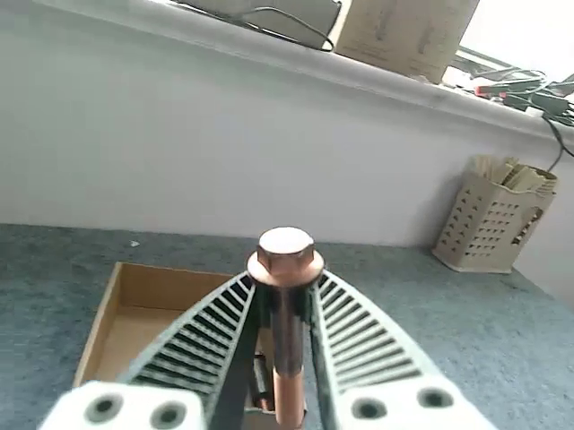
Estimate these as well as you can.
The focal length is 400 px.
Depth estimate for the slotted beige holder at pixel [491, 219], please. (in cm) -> 60.8 centimetres
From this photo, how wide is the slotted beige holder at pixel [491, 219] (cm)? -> 13.3 centimetres
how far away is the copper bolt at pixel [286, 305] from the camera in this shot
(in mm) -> 118 millimetres
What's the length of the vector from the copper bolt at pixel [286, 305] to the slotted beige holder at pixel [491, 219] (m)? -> 0.579 metres
